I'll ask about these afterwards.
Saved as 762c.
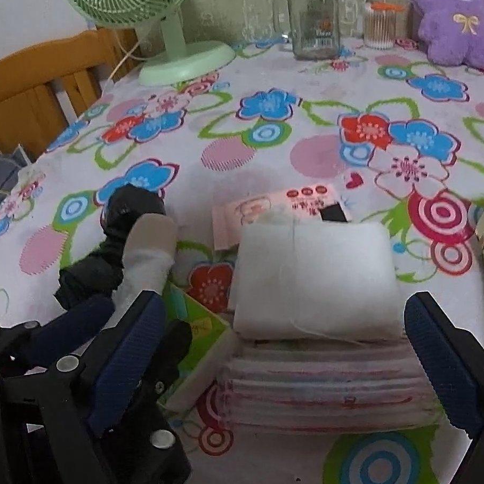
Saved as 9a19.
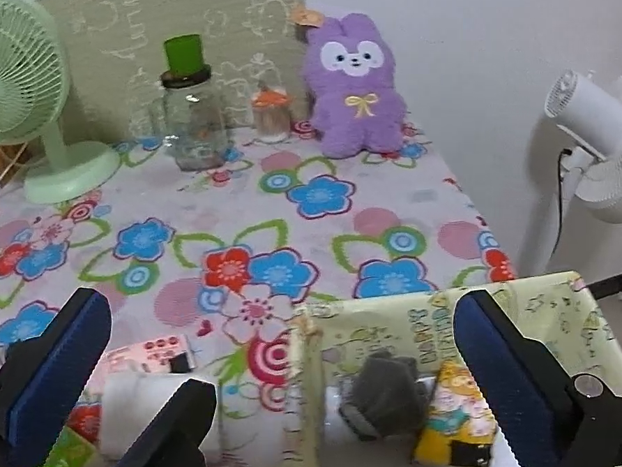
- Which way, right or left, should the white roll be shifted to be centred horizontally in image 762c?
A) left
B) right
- A
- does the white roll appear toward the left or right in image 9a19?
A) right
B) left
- B
